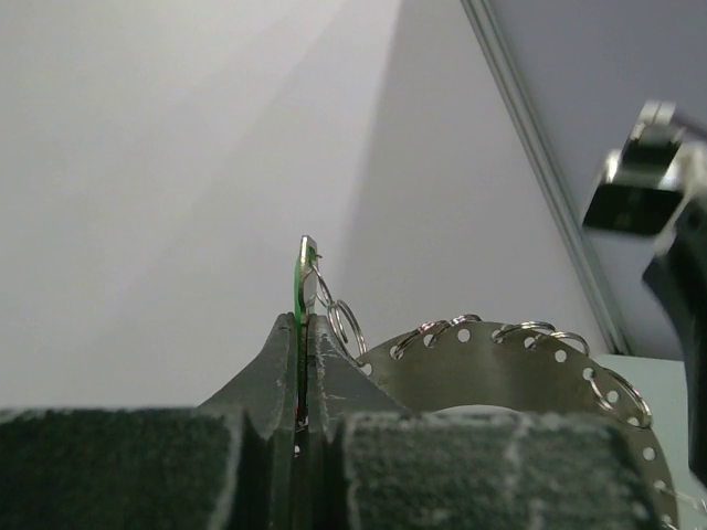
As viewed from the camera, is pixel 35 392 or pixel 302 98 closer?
pixel 35 392

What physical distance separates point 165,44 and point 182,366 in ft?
1.528

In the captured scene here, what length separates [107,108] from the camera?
24.74 inches

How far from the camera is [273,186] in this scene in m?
0.722

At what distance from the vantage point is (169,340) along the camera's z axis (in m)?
0.648

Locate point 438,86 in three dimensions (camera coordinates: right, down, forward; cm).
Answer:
(14.8, -31.8, 86.1)

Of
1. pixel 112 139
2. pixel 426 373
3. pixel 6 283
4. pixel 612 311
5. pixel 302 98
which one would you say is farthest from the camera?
pixel 612 311

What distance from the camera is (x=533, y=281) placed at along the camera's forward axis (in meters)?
0.909

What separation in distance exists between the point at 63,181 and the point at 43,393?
0.281 m

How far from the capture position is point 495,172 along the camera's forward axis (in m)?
0.897

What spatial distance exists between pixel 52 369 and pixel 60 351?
0.080 feet

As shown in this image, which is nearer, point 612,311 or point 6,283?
point 6,283

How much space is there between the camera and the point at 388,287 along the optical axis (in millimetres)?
789

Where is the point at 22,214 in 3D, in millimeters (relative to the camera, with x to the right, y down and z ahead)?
(-431, -66, 580)

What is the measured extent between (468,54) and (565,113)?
0.663 feet

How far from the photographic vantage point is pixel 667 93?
72.3cm

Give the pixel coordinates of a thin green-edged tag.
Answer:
(303, 276)

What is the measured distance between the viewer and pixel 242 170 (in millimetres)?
704
